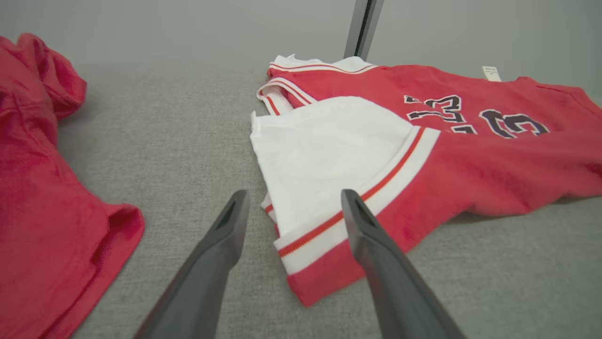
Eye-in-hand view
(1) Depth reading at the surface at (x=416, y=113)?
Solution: Approximately 21.6 cm.
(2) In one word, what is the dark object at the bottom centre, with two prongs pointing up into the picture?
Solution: Gripper
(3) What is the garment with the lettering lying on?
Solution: It is lying on a grey surface.
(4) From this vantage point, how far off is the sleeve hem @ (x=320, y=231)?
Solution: Around 11.6 cm.
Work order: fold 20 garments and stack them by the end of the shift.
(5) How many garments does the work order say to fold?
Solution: The work order says to fold 20 garments.
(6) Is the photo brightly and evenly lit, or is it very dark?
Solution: It is fairly evenly lit, with no very dark areas.
